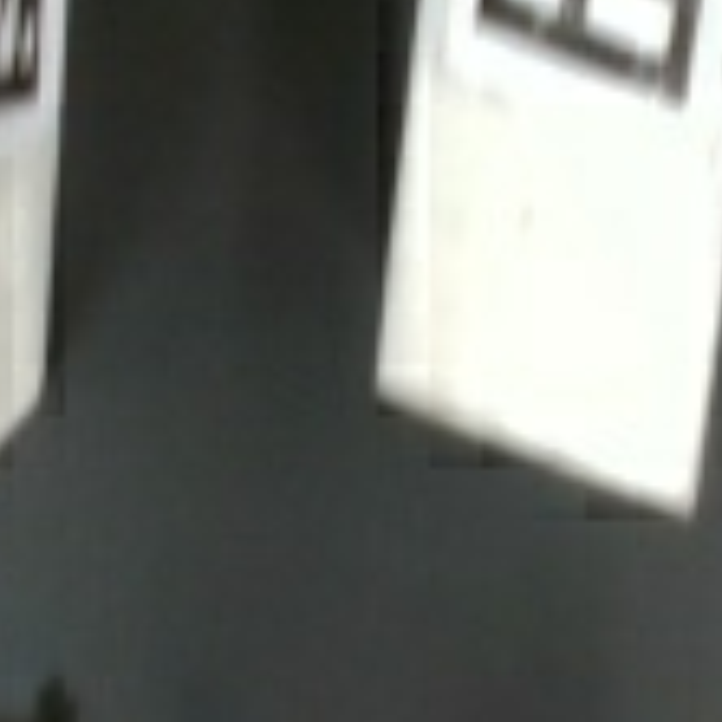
**Question:** depth from camera for the spot at 543,640
**Answer:** About 0.129 metres.

**Question:** Is the spot at 595,230 more in the foreground than the spot at 588,497? Answer yes or no.
**Answer:** Yes.

**Question:** What's the z-distance of the spot at 172,673 from the camera?
**Answer:** About 0.132 metres from the camera.

**Question:** Let me know the depth of the spot at 243,165.
**Answer:** 0.123 metres, roughly.

**Question:** Compute the depth of the spot at 347,634 in camera coordinates.
**Answer:** Somewhere near 0.130 metres.

**Question:** Report the depth value at the spot at 120,380.
**Answer:** The depth is 0.127 metres.

